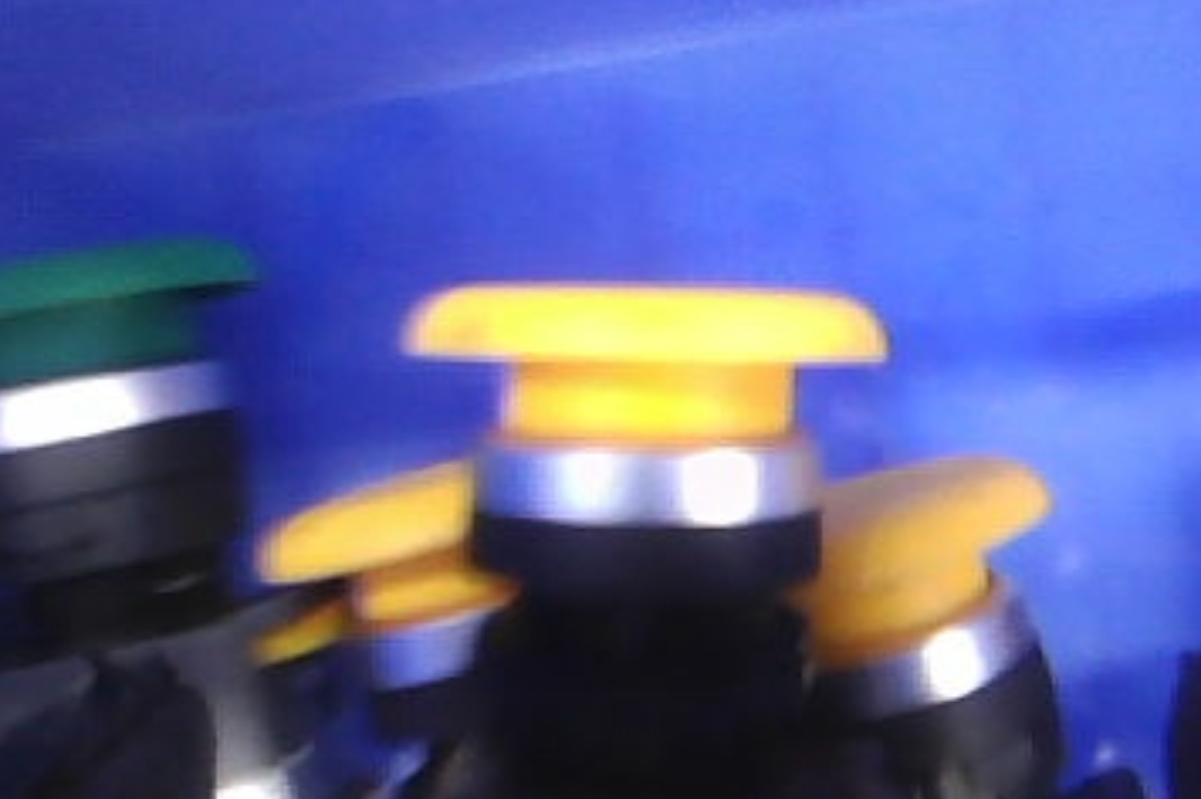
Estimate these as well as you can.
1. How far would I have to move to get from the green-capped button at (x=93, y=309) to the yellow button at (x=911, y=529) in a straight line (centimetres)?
7.7 cm
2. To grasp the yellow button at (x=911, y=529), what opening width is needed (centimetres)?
1.5 cm
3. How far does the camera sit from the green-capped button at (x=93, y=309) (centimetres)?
15.2 cm
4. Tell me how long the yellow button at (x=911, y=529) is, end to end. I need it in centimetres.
2.2 cm
